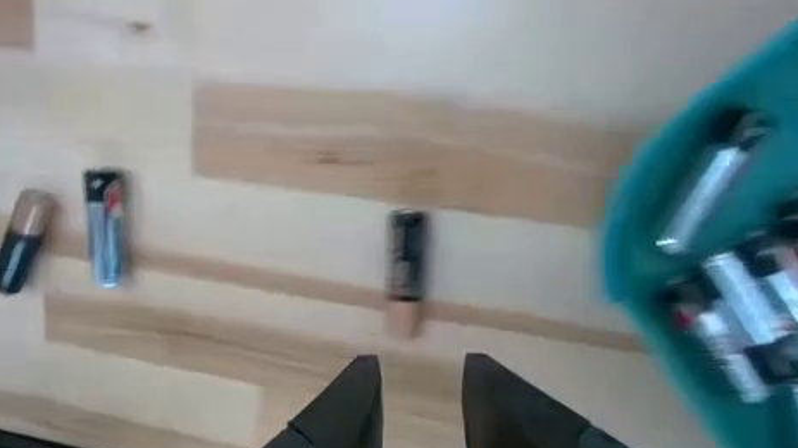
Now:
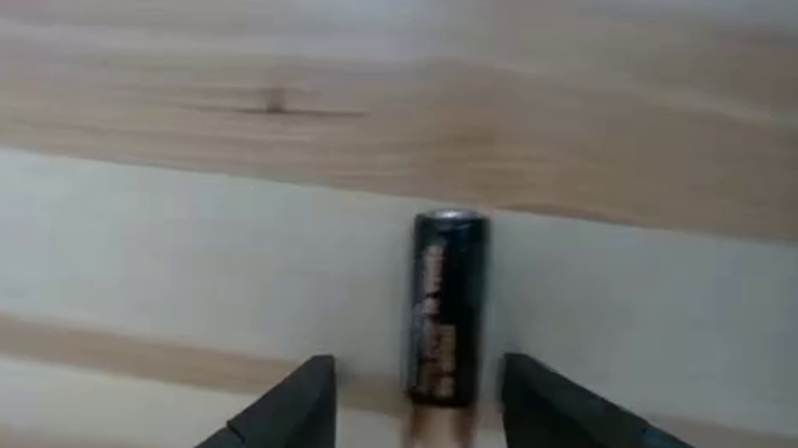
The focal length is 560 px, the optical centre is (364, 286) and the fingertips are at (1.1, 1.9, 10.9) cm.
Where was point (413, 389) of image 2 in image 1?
[390, 294]
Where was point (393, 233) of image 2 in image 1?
[381, 219]
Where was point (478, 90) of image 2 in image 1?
[424, 153]
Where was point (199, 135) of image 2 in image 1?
[297, 172]
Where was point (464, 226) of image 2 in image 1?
[412, 217]
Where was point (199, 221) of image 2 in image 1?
[294, 214]
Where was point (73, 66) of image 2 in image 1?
[238, 140]
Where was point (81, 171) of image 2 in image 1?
[240, 189]
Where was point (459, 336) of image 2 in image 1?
[412, 267]
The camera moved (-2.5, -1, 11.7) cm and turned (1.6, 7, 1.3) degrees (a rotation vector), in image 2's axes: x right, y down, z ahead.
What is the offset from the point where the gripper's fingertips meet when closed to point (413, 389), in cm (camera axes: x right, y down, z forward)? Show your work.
Match in image 1: (390, 294)
Lens distortion: small
Corrected for the turn = (390, 294) rotated by (-1.6, -7, -1.3) degrees = (322, 310)
Parallax in x = 322 - 413 = -91 px
Pixels from centre = 322 - 364 = -42 px
Depth = (focal length * move right - pixels from centre * move ahead) / parallax = (560 * (-2.5) - (-42) * 11.7) / (-91) = (-1400 - (-491.4)) / (-91) = -908.6 / (-91) = 10.0 cm
Right of the camera = (x - centre x) * depth / focal length = (413 - 364) * 10.0 / 560 = 0.9 cm
Down from the camera = (y - centre y) * depth / focal length = (389 - 286) * 10.0 / 560 = 1.8 cm
Offset = (right, down, depth) - fingertips = (0.9, 1.8, 10.0) - (1.1, 1.9, 10.9) = (-0.2, -0.1, -0.9) cm
Between the fingers? yes
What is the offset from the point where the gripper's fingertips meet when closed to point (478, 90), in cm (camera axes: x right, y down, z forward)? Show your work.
Match in image 1: (424, 153)
Lens distortion: small
Corrected for the turn = (424, 153) rotated by (-1.6, -7, -1.3) degrees = (352, 170)
Parallax in x = 352 - 478 = -126 px
Pixels from centre = 352 - 364 = -12 px
Depth = (focal length * move right - pixels from centre * move ahead) / parallax = (560 * (-2.5) - (-12) * 11.7) / (-126) = (-1400 - (-140.4)) / (-126) = -1259.6 / (-126) = 10.0 cm
Right of the camera = (x - centre x) * depth / focal length = (478 - 364) * 10.0 / 560 = 2.0 cm
Down from the camera = (y - centre y) * depth / focal length = (90 - 286) * 10.0 / 560 = -3.5 cm
Offset = (right, down, depth) - fingertips = (2.0, -3.5, 10.0) - (1.1, 1.9, 10.9) = (0.9, -5.4, -0.9) cm
Between the fingers? no
